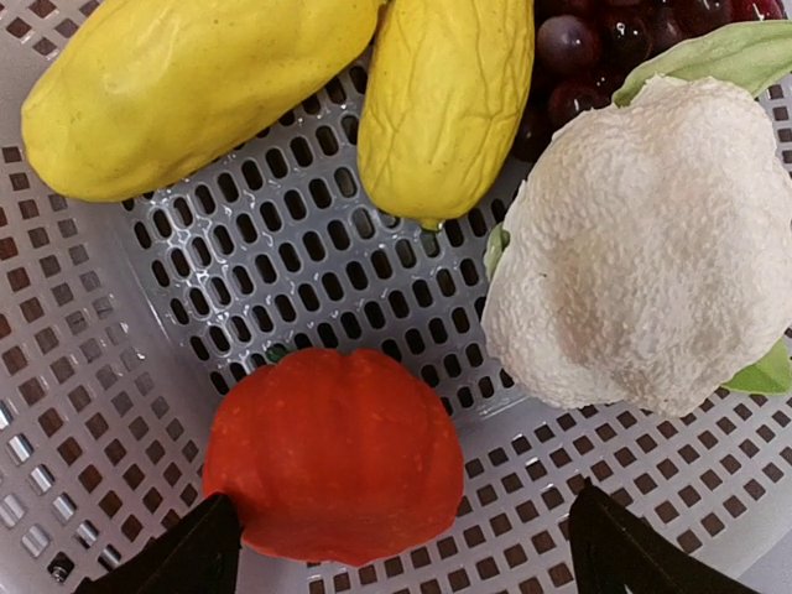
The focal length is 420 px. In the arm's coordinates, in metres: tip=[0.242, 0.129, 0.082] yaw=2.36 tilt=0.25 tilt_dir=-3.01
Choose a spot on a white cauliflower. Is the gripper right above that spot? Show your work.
White cauliflower: at (641, 281)
Spot straight below the gripper: (404, 501)
Gap right in the picture ≈ 0.052 m
Gap up in the picture ≈ 0.057 m
Picture right, in the arm's axes = (cos(yaw), sin(yaw)) = (cos(2.36), sin(2.36)) = (-0.710, 0.704)
Picture up, in the arm's axes = (-sin(yaw), cos(yaw)) = (-0.704, -0.710)
Move = gap right * picture right + gap up * picture up = 0.052 * (-0.710, 0.704) + 0.057 * (-0.704, -0.710) = (-0.077, -0.004) m
Goal = tip + move = (0.242, 0.129) + (-0.077, -0.004) = (0.165, 0.125) m
Distance to move = sqrt((-0.077)^2 + (-0.004)^2) = 0.077 m
Lined up (within 0.02 m)? 0.077 >= 0.02, so no
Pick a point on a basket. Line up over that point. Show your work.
Basket: at (144, 303)
Spot straight below the gripper: (404, 501)
Gap right in the picture ≈ -0.087 m
Gap up in the picture ≈ 0.042 m
Picture right, in the arm's axes = (cos(yaw), sin(yaw)) = (cos(2.36), sin(2.36)) = (-0.710, 0.704)
Picture up, in the arm's axes = (-sin(yaw), cos(yaw)) = (-0.704, -0.710)
Move = gap right * picture right + gap up * picture up = -0.087 * (-0.710, 0.704) + 0.042 * (-0.704, -0.710) = (0.032, -0.091) m
Goal = tip + move = (0.242, 0.129) + (0.032, -0.091) = (0.274, 0.038) m
Distance to move = sqrt(0.032^2 + (-0.091)^2) = 0.096 m
Already lined up (within 0.02 m)? 0.096 >= 0.02, so no
